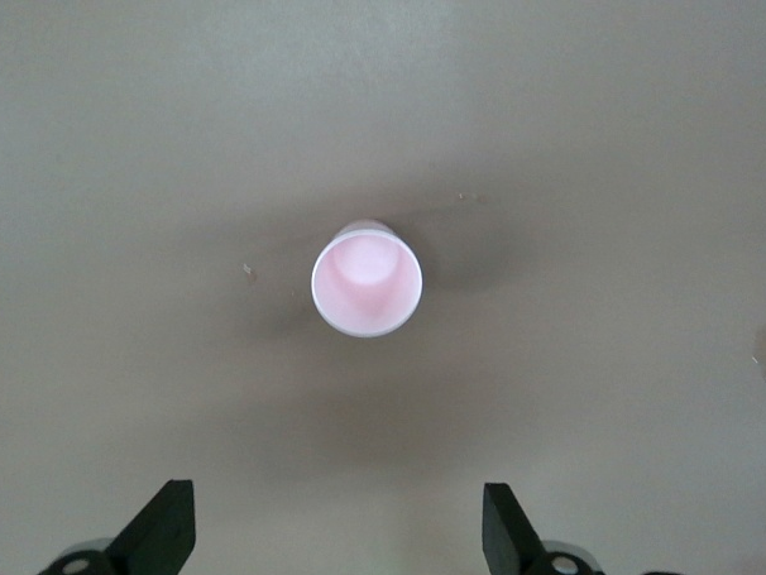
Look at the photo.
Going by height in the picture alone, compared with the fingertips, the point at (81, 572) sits lower.
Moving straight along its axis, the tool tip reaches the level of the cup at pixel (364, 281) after 0.256 meters.
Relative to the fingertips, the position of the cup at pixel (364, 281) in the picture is higher.
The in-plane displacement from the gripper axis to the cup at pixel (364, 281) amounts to 0.004 meters to the right and 0.063 meters up.
